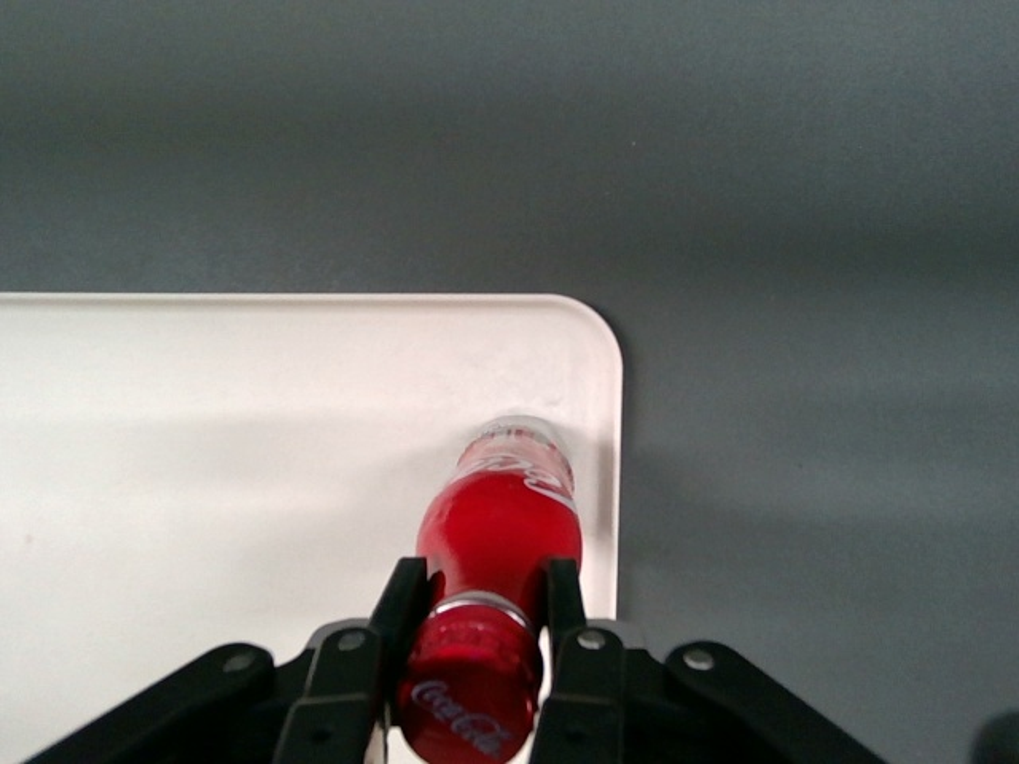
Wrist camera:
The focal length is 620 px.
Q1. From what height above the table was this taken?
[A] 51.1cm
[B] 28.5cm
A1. B

